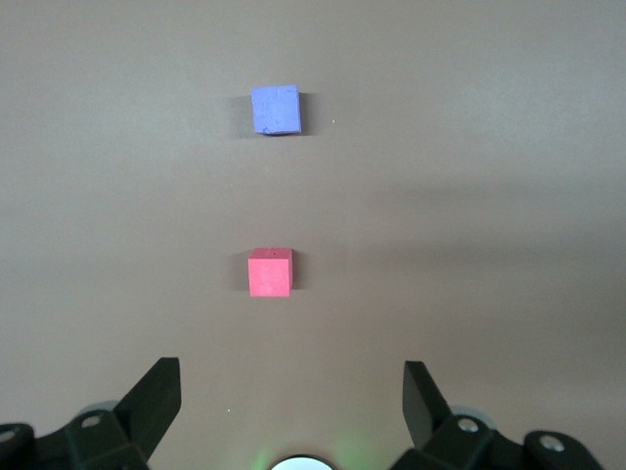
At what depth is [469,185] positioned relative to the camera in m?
0.586

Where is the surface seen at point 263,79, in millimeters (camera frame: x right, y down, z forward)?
(-77, -234, 555)

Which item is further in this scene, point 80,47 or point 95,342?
point 95,342

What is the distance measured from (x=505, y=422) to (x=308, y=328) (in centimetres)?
39.9

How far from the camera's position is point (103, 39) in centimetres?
54.4

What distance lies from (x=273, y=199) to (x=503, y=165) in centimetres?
35.8

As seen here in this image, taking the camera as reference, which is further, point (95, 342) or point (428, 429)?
point (95, 342)

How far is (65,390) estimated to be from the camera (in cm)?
67.4

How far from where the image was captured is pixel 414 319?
637mm

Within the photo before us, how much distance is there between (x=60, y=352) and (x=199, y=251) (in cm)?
31.6

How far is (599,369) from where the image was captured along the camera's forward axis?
2.143ft

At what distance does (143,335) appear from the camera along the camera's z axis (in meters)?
0.648

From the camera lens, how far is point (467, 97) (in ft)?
1.829

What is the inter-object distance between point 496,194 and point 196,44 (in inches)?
19.83

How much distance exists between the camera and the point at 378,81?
0.554 metres

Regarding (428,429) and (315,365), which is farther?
(315,365)

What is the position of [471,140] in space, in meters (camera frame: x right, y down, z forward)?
(0.236, -0.149, 0.571)

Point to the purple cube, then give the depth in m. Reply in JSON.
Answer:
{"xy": [274, 110], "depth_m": 0.508}

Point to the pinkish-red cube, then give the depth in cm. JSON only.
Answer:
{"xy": [270, 272], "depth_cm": 56.0}
